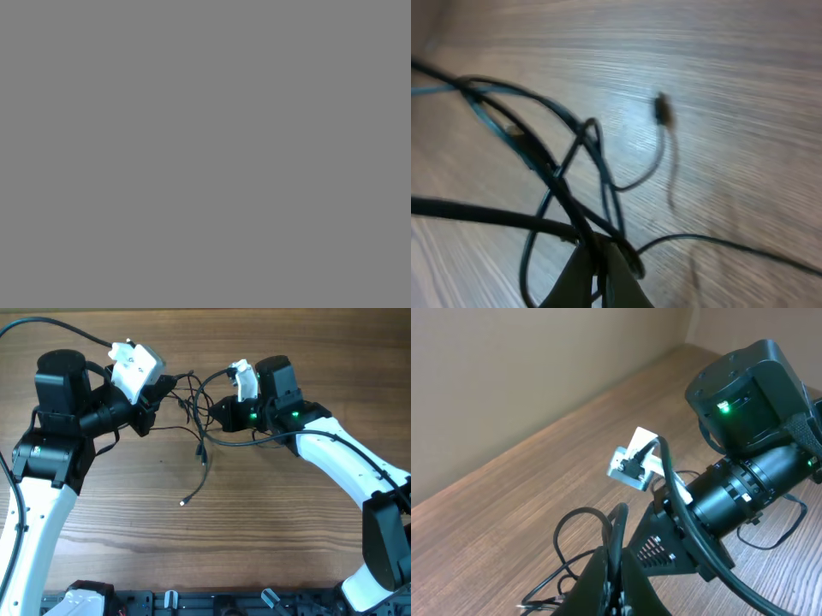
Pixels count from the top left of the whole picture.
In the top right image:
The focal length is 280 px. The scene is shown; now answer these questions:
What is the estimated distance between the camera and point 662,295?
0.693 ft

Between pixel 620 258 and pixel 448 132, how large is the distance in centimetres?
50.1

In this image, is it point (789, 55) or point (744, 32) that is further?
point (744, 32)

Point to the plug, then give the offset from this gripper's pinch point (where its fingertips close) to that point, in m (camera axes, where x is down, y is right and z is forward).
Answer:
(659, 108), offset (-0.075, 0.044, 0.155)

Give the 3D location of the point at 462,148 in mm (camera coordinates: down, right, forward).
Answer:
(-9, -248, 430)

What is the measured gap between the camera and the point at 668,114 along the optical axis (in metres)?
0.244

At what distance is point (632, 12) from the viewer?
0.967ft

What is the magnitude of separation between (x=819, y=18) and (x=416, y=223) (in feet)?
1.969

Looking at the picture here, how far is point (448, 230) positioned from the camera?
399 mm

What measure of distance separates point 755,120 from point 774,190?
5.1cm

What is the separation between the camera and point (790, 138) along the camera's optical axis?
7.50 inches

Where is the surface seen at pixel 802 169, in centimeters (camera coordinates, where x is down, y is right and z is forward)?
(1.0, 11.8, 18.3)

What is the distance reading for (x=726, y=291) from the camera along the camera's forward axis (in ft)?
0.621

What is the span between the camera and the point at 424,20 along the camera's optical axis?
0.637 m

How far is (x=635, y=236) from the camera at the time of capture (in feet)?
0.767

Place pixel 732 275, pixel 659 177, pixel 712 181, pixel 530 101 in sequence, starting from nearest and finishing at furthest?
pixel 732 275, pixel 712 181, pixel 659 177, pixel 530 101

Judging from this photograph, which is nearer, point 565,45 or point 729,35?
point 729,35

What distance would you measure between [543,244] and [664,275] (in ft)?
0.446
